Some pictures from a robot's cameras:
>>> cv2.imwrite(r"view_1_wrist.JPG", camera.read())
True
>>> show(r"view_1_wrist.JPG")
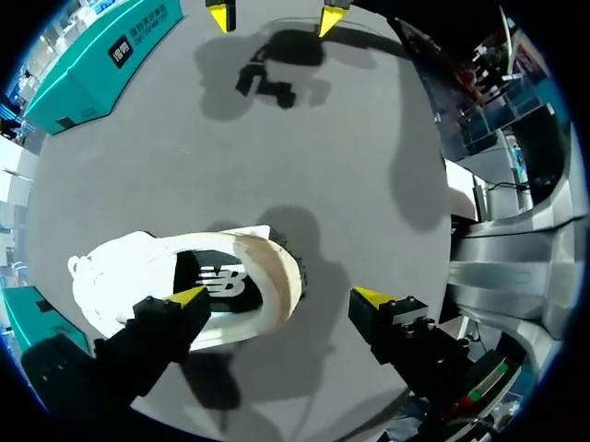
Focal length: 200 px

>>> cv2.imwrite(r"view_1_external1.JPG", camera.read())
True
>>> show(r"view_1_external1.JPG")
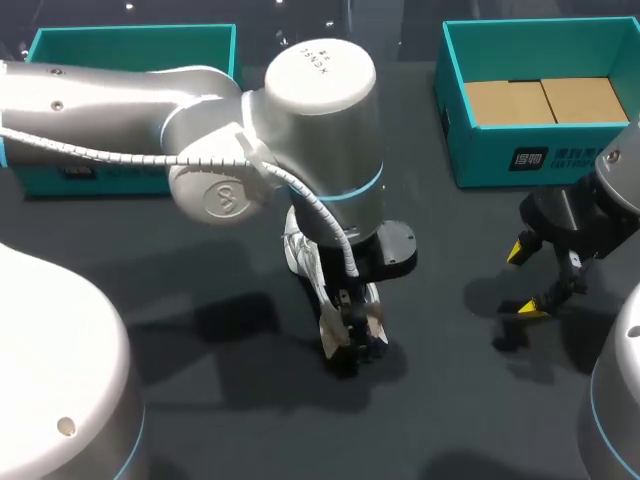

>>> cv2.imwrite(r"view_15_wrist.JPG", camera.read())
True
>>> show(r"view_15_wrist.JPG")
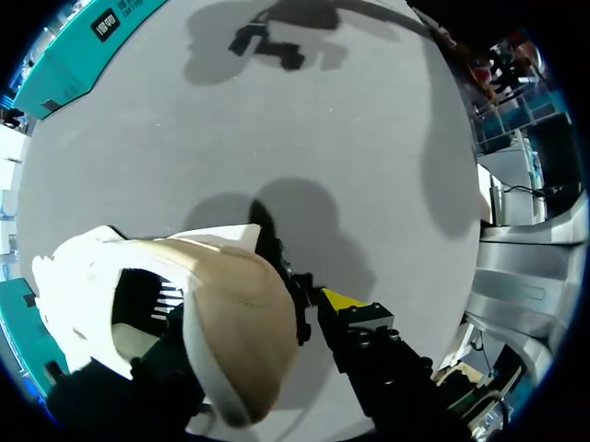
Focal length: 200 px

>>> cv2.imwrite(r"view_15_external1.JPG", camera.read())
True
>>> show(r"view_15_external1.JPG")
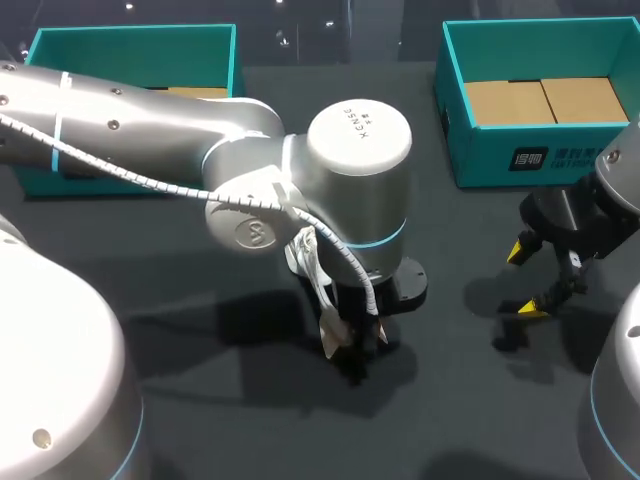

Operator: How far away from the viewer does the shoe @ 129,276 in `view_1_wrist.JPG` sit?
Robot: 7.1 inches
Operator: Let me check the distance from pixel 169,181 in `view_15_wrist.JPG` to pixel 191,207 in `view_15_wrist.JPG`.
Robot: 1.3 inches
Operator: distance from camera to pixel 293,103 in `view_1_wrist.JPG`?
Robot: 9.2 inches
